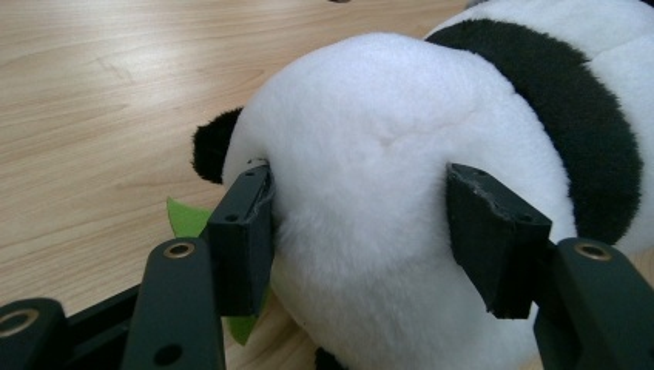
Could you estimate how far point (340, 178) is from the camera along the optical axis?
10.4 cm

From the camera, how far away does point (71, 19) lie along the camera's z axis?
239 mm

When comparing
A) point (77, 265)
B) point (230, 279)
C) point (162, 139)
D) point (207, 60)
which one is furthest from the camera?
point (207, 60)

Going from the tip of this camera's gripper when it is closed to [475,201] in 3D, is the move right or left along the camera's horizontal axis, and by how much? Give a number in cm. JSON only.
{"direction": "right", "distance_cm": 2.5}

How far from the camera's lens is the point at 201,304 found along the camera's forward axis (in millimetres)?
53

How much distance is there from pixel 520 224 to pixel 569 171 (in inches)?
2.31

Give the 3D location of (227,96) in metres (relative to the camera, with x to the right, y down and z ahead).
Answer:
(-0.069, -0.061, 0.230)

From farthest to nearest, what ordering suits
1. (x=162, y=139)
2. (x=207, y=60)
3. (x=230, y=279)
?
(x=207, y=60) > (x=162, y=139) > (x=230, y=279)

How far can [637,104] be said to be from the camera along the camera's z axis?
10.6 centimetres

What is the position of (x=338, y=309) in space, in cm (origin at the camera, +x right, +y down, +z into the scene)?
(0.3, 3.5, 9.5)

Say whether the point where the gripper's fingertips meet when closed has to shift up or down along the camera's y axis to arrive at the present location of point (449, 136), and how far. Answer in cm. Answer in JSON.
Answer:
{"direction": "up", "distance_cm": 2.2}

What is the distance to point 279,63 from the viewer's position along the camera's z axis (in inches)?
10.50

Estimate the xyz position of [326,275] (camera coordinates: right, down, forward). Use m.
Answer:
(0.000, 0.025, 0.093)

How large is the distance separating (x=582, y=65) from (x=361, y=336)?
11.5cm

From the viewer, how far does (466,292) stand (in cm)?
9.0

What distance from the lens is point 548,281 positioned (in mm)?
64

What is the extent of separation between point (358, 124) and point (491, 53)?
61mm

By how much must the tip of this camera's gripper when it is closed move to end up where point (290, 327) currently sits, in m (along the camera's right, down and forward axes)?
(-0.026, 0.057, 0.038)

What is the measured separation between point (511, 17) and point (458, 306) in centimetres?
10.8

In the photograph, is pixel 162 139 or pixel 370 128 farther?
pixel 162 139

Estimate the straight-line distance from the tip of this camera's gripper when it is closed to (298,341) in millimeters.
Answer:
75

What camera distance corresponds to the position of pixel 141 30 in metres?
0.251

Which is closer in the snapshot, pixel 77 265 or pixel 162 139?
pixel 77 265

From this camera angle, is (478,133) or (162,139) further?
(162,139)

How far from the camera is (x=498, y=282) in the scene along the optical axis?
6.9cm

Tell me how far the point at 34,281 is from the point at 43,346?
0.395 feet

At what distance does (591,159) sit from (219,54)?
24.2 cm
